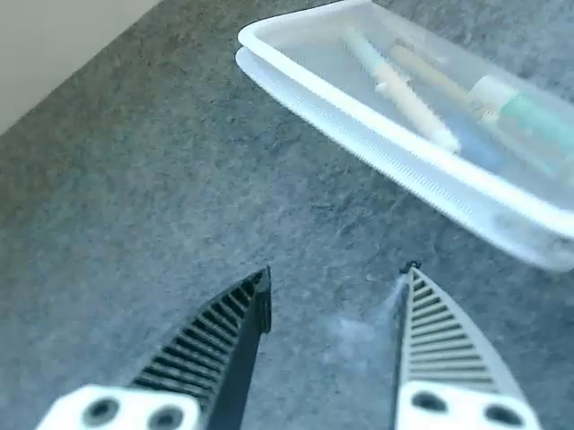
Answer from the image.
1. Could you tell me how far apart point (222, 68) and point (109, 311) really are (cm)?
21.1 cm
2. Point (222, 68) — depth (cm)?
33.4 cm
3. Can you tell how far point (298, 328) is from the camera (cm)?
25.4 cm
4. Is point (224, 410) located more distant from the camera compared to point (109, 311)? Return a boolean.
false
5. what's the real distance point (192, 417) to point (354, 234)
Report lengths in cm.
19.6 cm
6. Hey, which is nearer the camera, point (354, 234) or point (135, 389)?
point (135, 389)
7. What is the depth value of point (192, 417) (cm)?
7.2 cm
